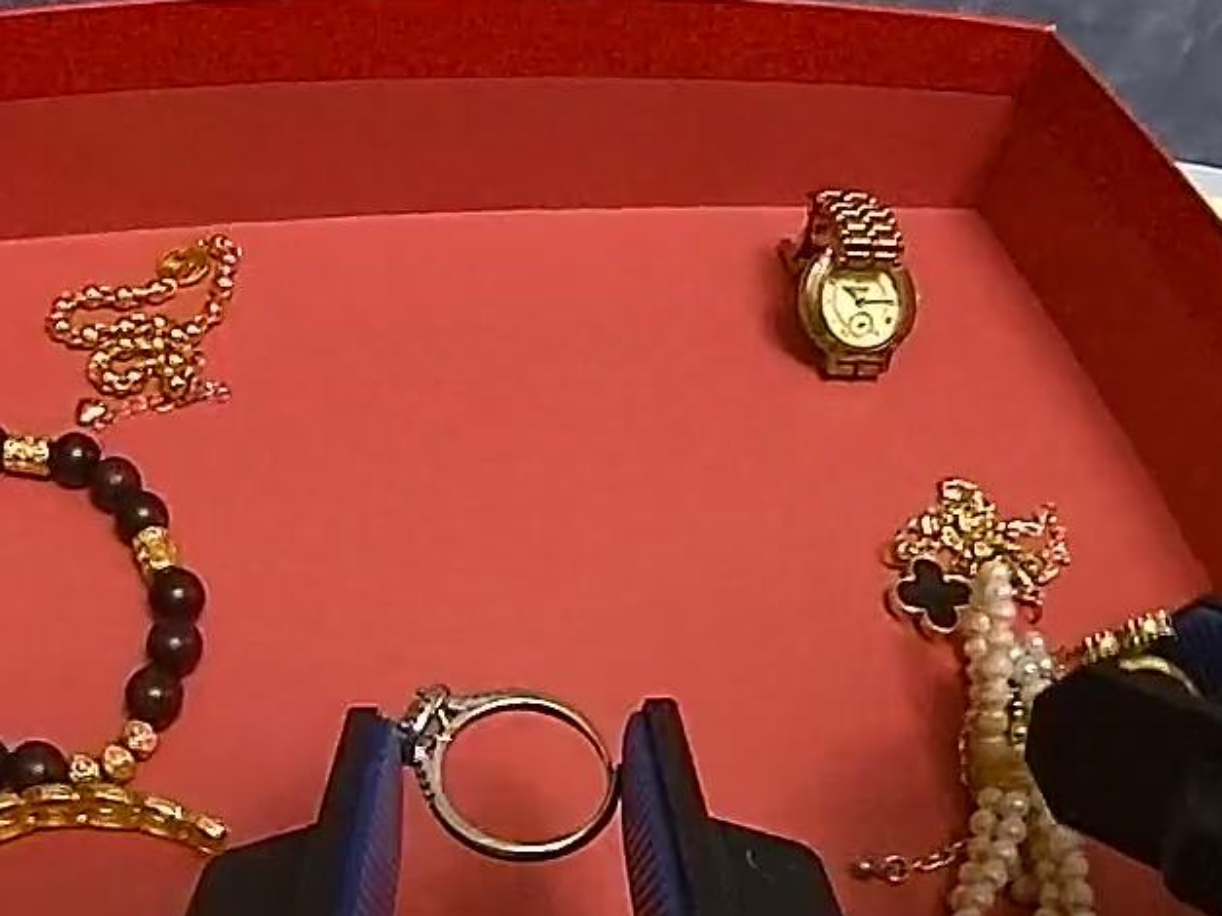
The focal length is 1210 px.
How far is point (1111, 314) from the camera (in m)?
0.216
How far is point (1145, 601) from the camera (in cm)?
19.1
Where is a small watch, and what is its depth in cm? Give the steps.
Position in the image: (854, 289)
Opposite edges: (826, 191), (876, 377)
Apparent span = √((876 - 826)² + (377 - 191)²) = 193 px
Physical span ≈ 3.5 cm
Distance from the camera = focal length · physical span / apparent span = 1210 · 3.5 / 193 = 21.9 cm
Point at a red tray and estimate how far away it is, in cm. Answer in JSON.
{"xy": [517, 437], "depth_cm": 19.8}
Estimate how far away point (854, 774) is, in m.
0.165
